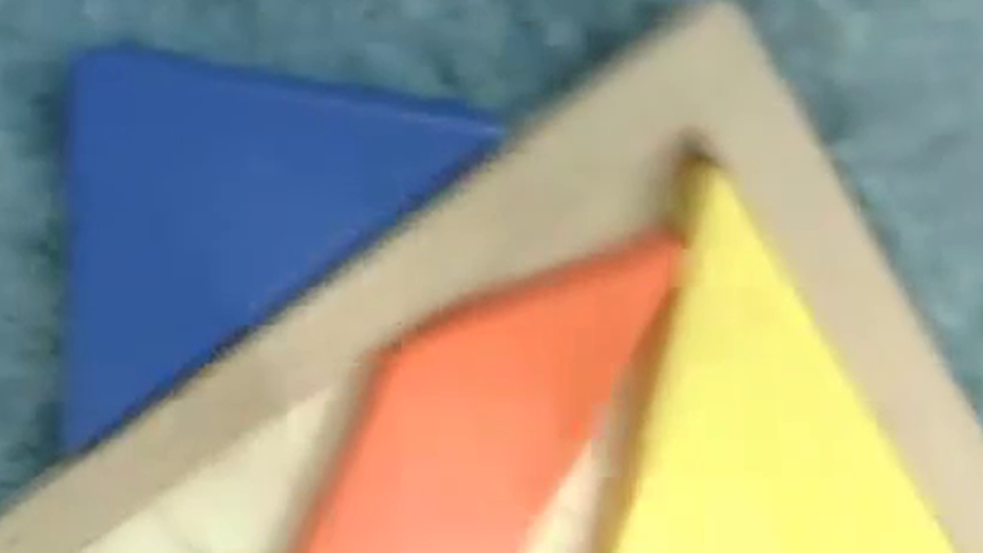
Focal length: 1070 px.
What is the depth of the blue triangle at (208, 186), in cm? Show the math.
Actual size ~ 3.2 cm
Edge pixels: (108, 49), (291, 300)
Size in the image = sqrt((291 - 108)**2 + (300 - 49)**2) = 311 px
Distance from the camera = focal length * actual size / size in the image = 1070 * 3.2 / 311 = 11.0 cm
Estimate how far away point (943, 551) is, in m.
0.131
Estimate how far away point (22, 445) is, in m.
0.137
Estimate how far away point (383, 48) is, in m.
0.118
